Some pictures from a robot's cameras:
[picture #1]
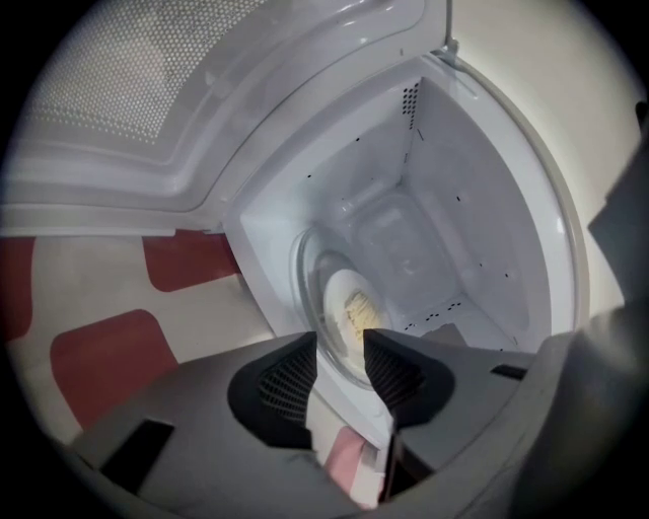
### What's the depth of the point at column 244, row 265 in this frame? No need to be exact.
12 cm

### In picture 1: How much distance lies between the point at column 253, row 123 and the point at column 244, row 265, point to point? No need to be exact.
10 cm

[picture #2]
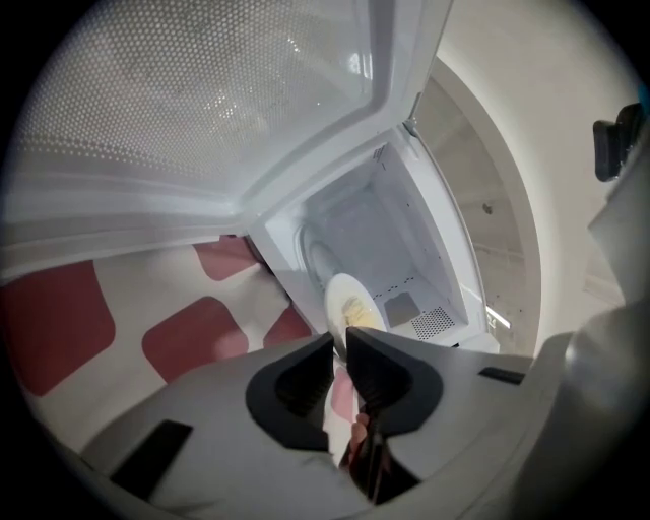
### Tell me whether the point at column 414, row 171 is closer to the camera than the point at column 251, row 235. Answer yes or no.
Yes

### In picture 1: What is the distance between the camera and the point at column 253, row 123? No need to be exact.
6 cm

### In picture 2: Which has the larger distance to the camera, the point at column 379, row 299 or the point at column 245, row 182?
The point at column 379, row 299

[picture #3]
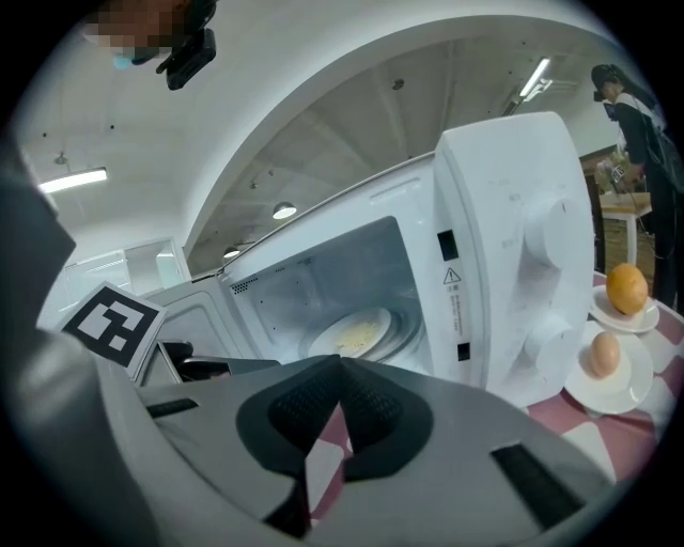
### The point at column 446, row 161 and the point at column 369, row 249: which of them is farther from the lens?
The point at column 369, row 249

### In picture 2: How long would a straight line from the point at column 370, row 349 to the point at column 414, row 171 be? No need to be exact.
17 cm

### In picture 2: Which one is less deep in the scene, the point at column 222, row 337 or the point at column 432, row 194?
The point at column 222, row 337

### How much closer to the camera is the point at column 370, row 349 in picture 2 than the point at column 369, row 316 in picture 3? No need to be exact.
23 cm

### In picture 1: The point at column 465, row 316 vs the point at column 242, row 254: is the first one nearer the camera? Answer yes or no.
No

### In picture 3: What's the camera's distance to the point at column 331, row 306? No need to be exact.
46 cm

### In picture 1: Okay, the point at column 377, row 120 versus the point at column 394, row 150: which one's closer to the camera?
The point at column 377, row 120

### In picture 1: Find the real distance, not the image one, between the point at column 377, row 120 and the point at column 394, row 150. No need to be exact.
8 cm

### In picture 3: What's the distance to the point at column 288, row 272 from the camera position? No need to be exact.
38 cm

